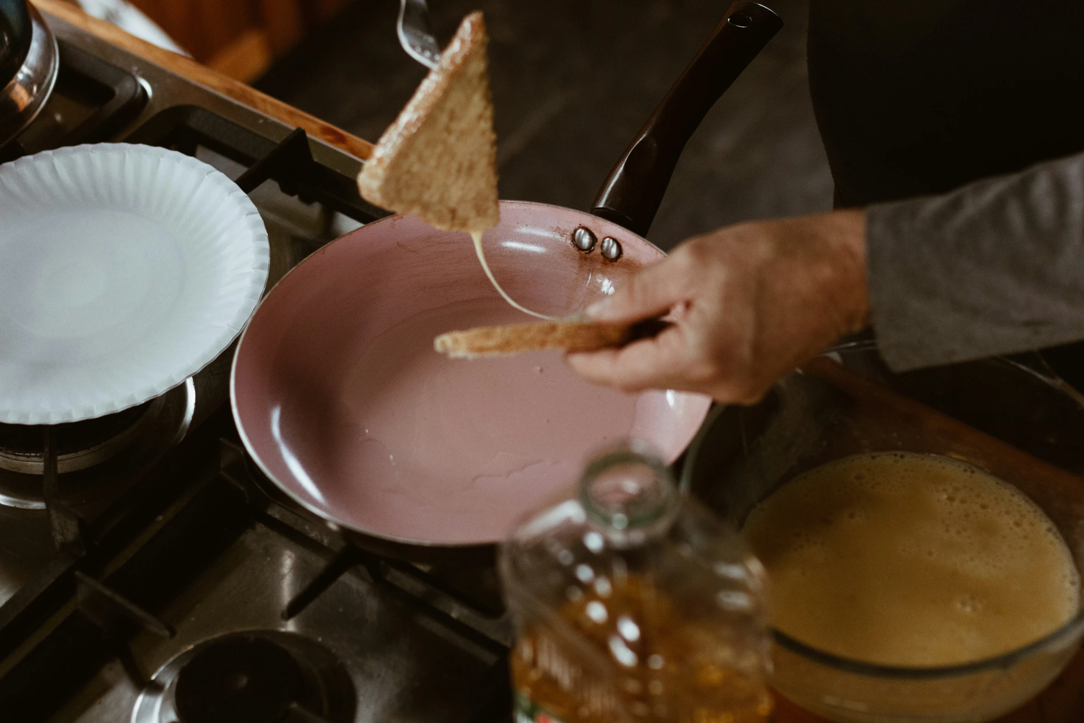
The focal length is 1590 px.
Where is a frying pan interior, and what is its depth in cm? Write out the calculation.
Location: (425, 403)
Edge pixels: (236, 410), (701, 397)
Span in pixels = sqrt((701 - 236)^2 + (410 - 397)^2) = 465 px
Actual span: about 24.5 cm
Distance from the camera = focal length * actual span / span in pixels = 1590 * 24.5 / 465 = 83.8 cm
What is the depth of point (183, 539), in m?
0.786
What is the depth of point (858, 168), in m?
0.992
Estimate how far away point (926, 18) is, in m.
0.901
